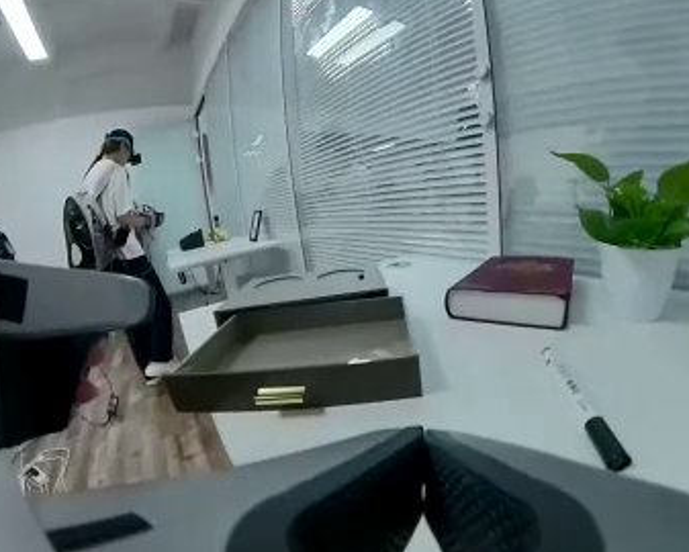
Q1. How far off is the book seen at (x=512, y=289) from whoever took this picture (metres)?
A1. Roughly 0.344 metres.

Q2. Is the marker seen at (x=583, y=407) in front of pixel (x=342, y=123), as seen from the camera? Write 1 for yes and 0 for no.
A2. 1

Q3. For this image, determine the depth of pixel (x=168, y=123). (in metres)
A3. 3.513 metres, roughly.

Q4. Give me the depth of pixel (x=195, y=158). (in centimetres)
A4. 372.1 centimetres.

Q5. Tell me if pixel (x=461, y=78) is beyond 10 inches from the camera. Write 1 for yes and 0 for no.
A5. 1

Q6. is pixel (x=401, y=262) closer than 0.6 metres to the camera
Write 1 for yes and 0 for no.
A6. 0

